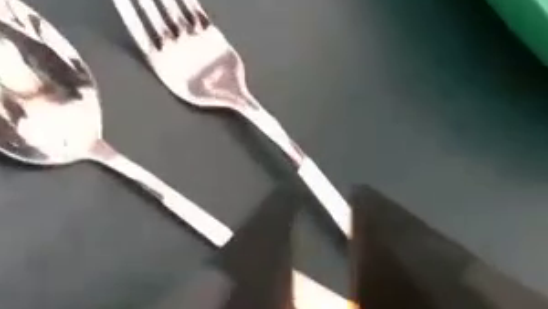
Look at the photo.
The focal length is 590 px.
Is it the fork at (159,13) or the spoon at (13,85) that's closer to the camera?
the spoon

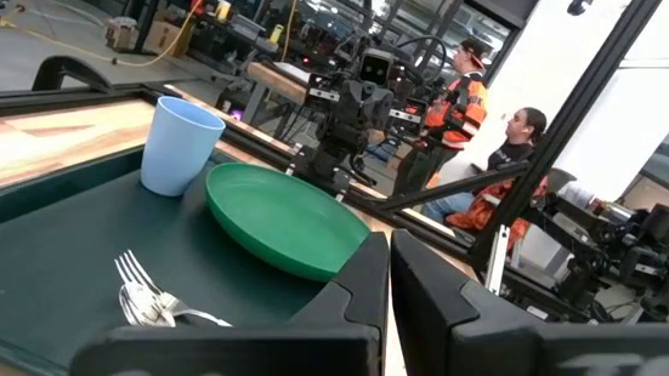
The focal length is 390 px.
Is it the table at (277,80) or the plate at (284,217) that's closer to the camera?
the plate

